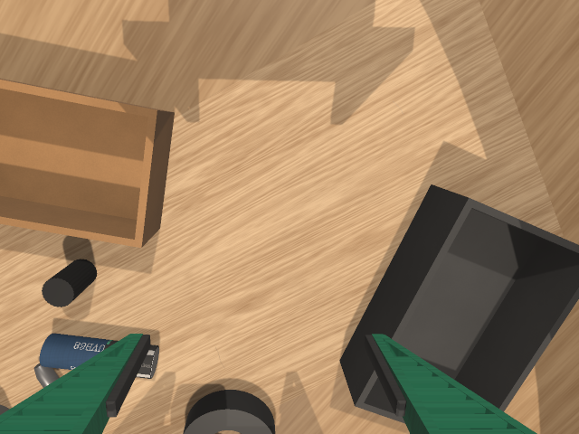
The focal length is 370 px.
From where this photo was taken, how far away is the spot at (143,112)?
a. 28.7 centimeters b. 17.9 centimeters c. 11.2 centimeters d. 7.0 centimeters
b
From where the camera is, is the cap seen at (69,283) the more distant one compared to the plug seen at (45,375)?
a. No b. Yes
a
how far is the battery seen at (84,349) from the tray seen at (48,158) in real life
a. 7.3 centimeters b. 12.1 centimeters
b
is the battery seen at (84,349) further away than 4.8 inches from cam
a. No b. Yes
b
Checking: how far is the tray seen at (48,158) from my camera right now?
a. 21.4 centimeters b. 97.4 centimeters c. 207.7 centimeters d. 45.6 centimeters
a
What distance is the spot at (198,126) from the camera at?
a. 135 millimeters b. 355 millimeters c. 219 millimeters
c
